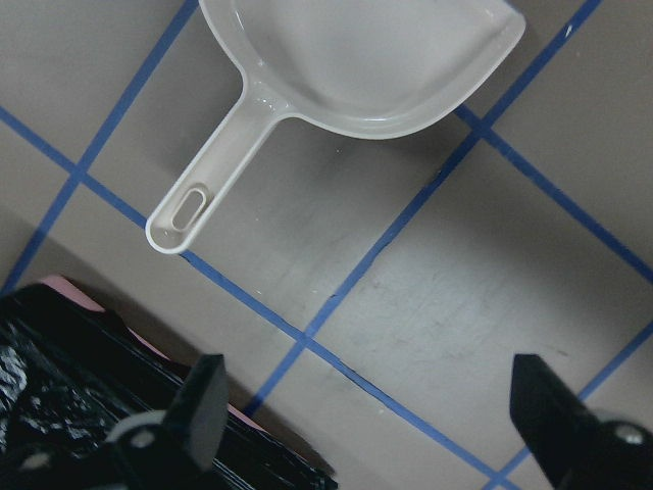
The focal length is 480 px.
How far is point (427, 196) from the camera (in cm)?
39.8
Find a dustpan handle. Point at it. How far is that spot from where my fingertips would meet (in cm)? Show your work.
Where the fingertips would meet: pixel (369, 359), depth ≈ 15.9 cm
Dustpan handle: pixel (218, 163), depth ≈ 31.9 cm
Ahead = object depth - fingertip depth = 31.9 - 15.9 = 16.0 cm
Right of the fingertips ≈ -8.9 cm
Down from the fingertips ≈ -9.2 cm
Straight-line distance = √(ahead² + right² + down²) = √(16.0² + (-8.9)² + (-9.2)²) = 20.5 cm
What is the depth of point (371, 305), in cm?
42.2
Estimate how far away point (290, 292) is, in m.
0.420
